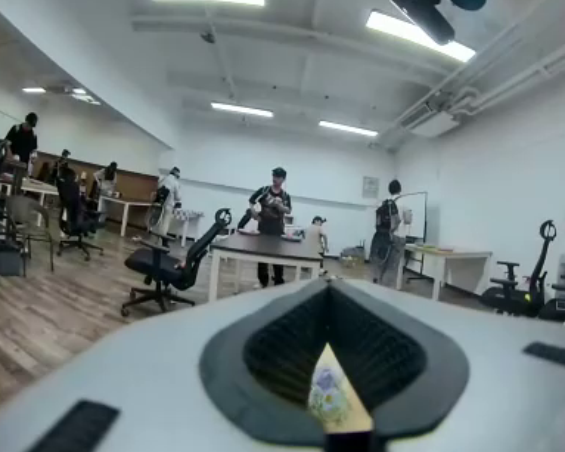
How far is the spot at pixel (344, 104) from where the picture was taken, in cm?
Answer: I'd say 392.3 cm.
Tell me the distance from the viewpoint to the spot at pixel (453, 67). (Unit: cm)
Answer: Estimated at 219.5 cm.
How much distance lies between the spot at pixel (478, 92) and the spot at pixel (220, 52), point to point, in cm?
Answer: I'd say 396.5 cm.
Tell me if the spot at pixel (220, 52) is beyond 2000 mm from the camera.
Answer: yes
